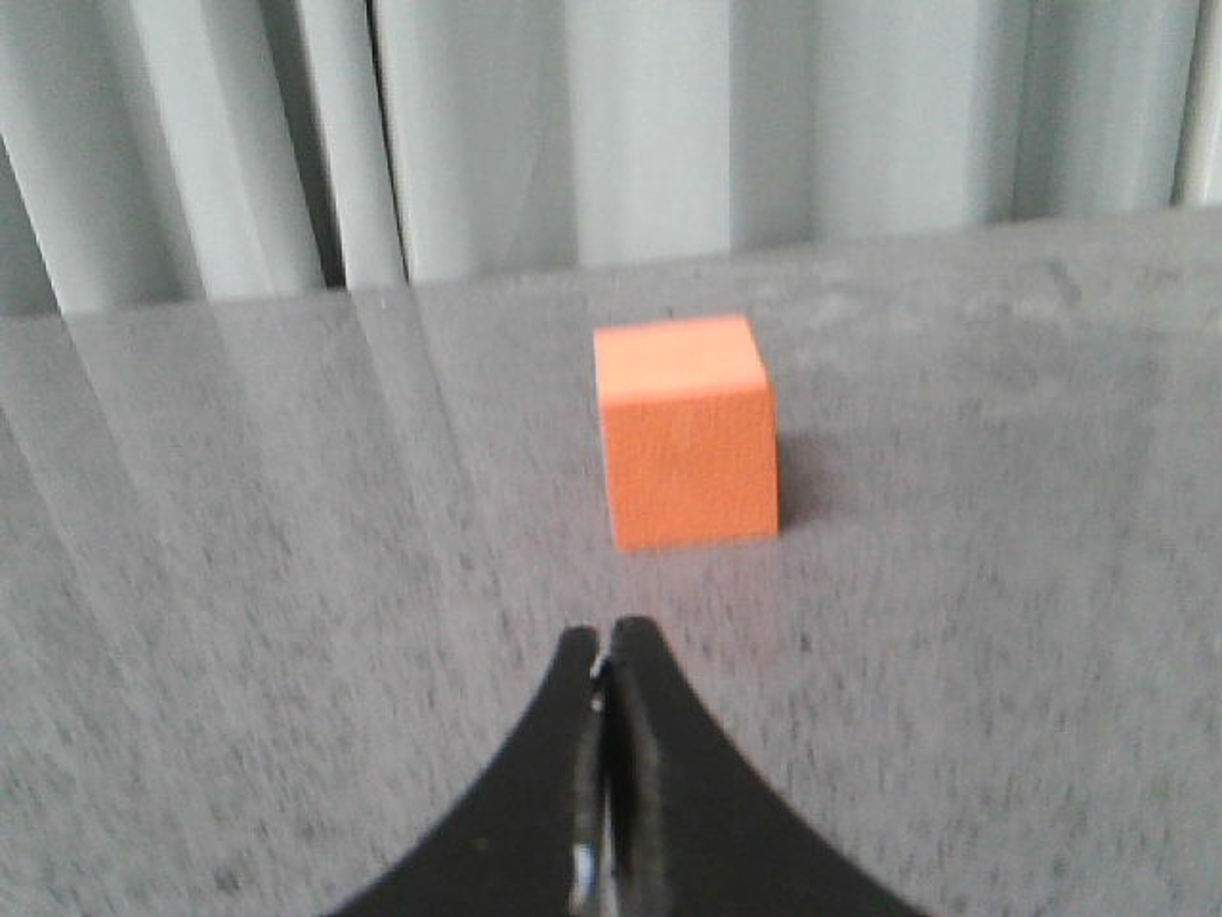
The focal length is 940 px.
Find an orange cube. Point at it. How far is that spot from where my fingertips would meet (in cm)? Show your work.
Where the fingertips would meet: at (628, 694), depth ≈ 11.7 cm
Orange cube: at (684, 430), depth ≈ 31.7 cm
Forward = object depth − fingertip depth = 31.7 − 11.7 = 20.0 cm
Right of the fingertips ≈ 2.4 cm
Down from the fingertips ≈ -3.4 cm
Distance = √(forward² + right² + down²) = √(20.0² + 2.4² + (-3.4)²) = 20.4 cm
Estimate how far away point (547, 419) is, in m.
0.45
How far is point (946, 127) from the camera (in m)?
0.62
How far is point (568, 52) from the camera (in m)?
0.61
